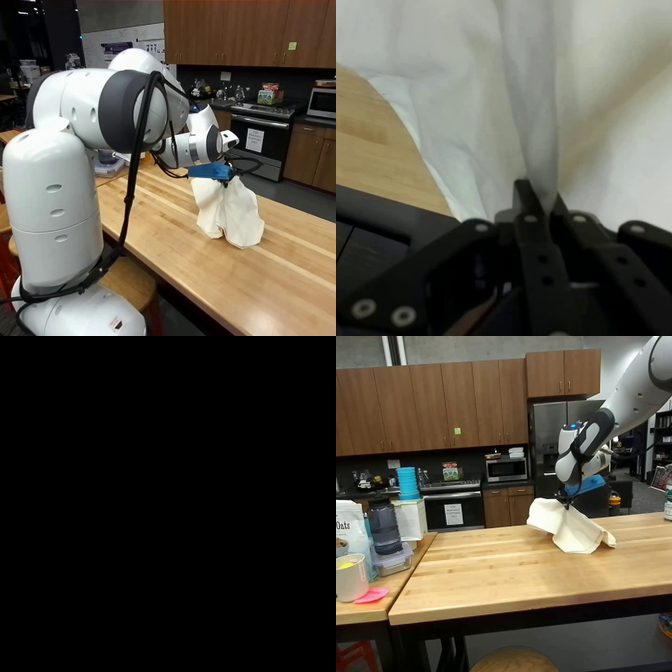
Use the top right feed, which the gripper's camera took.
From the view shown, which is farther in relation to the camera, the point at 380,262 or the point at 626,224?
the point at 380,262

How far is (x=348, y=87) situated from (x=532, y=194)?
0.24 metres

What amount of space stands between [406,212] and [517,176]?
6.481ft

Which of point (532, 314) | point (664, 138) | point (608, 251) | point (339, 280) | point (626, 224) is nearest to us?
point (532, 314)

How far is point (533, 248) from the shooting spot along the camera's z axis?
10.2cm

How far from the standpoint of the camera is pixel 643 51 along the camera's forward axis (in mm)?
221

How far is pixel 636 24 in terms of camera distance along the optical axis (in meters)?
0.22

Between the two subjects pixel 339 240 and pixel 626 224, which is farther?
pixel 339 240

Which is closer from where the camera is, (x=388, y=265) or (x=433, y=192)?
(x=433, y=192)

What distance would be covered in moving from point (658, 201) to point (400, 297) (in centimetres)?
16.4

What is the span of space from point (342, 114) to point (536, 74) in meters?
0.26

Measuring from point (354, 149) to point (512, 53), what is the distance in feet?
0.91

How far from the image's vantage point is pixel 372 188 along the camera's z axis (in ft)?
1.37

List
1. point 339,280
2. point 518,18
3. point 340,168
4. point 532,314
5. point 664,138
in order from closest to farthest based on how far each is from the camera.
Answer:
point 532,314
point 518,18
point 664,138
point 340,168
point 339,280

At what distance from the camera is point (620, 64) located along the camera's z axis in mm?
220

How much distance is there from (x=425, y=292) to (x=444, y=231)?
2104mm

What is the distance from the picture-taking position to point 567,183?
0.606 feet

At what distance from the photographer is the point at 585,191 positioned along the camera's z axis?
0.19m

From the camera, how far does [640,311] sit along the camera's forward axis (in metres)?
0.08

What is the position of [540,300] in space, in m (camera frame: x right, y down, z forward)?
(0.008, 0.030, 0.079)

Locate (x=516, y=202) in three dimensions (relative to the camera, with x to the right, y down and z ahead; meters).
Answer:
(0.005, 0.016, 0.154)

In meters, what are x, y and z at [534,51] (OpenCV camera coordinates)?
(0.013, -0.052, 0.155)

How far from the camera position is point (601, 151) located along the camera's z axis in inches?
7.43
